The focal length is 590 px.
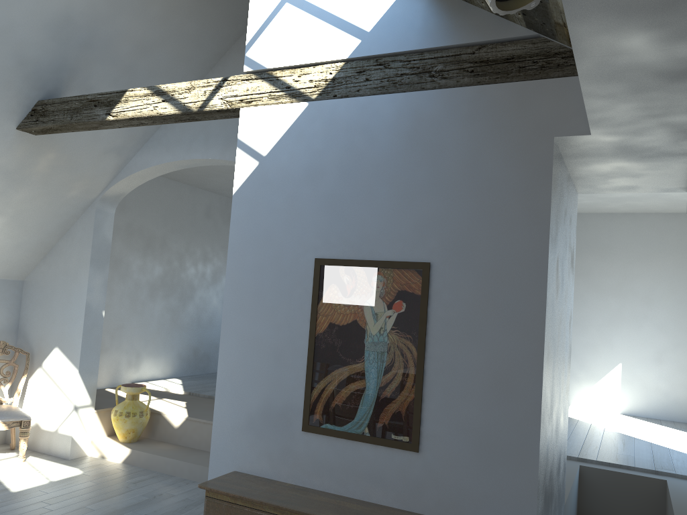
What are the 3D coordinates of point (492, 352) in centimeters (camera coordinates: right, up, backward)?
(79, -50, -315)

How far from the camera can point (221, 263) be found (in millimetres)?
9932

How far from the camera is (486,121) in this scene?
329 cm

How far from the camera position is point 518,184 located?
10.4 ft

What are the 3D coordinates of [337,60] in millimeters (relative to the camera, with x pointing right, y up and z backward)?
(-40, 1244, -3758)

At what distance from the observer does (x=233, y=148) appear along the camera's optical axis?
18.4 feet

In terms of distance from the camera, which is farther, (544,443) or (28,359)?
(28,359)

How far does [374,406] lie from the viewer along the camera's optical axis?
11.2 feet

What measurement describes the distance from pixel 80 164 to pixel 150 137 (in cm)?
73

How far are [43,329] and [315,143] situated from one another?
4.43 m

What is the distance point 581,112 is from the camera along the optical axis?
121 inches

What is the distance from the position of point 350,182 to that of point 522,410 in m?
1.62

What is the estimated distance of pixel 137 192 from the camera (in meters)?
8.23

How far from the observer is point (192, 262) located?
928 cm

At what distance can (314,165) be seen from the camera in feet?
12.3

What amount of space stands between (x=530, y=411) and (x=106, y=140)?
467cm

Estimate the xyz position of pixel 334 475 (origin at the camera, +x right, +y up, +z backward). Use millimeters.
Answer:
(-53, -1273, -3468)

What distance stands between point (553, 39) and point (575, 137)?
55cm

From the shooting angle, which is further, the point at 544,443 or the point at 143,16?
the point at 143,16

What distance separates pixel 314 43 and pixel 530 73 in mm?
1398

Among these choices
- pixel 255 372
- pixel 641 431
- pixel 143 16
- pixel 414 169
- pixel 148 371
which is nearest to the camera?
pixel 414 169

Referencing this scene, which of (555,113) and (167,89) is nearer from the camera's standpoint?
(555,113)

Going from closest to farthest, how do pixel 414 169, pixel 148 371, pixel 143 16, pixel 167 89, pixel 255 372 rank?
pixel 414 169
pixel 255 372
pixel 167 89
pixel 143 16
pixel 148 371
